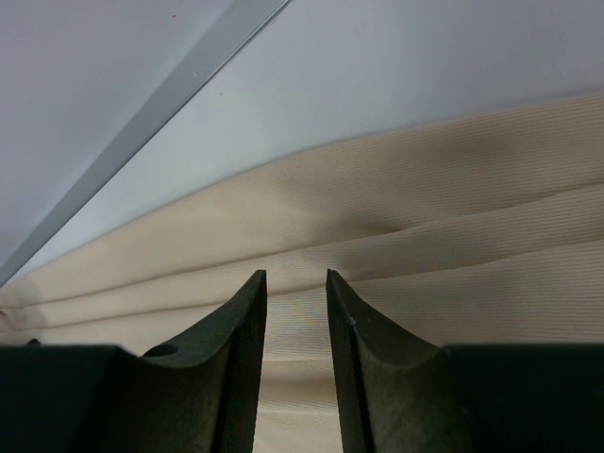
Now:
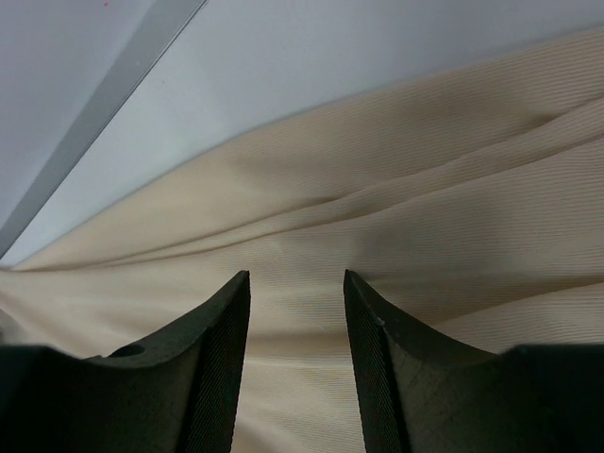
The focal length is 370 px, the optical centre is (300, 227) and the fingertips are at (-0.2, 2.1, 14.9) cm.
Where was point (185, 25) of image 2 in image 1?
[250, 38]
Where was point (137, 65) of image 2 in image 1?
[194, 76]
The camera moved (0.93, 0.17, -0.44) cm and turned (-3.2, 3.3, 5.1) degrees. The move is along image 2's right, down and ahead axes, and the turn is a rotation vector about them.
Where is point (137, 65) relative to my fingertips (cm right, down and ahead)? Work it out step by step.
In image 1: (194, 76)
Lens distortion: too large to triangulate
Depth by eye ≈ 21.5 cm
Right of the camera ≈ -9.6 cm
Down from the camera ≈ -9.5 cm
From the fingertips = (right, down, depth) - fingertips = (-9.6, -9.5, 21.5) - (-0.2, 2.1, 14.9) = (-9.4, -11.6, 6.6) cm
If I closed now, would that point be between the fingertips? no
